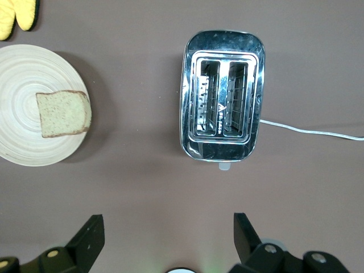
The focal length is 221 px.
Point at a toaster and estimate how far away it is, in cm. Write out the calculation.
Location: (223, 103)
Edge pixels: (216, 161), (226, 30)
Apparent size = √((226 - 216)² + (161 - 30)²) = 131 px
Actual size ≈ 24.2 cm
Depth = focal length · actual size / apparent size = 221 · 24.2 / 131 = 40.8 cm
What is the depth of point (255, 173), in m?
0.622
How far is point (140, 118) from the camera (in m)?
0.602
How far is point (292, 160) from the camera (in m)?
0.613
